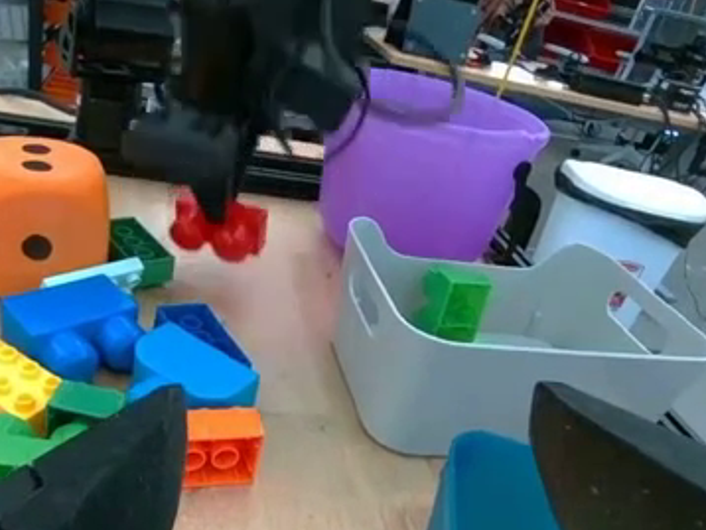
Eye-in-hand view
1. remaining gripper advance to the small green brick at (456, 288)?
27.4 centimetres
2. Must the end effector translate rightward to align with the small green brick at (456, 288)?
yes
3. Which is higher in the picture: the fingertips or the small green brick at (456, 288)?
the small green brick at (456, 288)
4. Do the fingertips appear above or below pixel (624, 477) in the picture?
above
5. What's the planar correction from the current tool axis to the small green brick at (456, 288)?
right by 8.8 centimetres; down by 7.6 centimetres
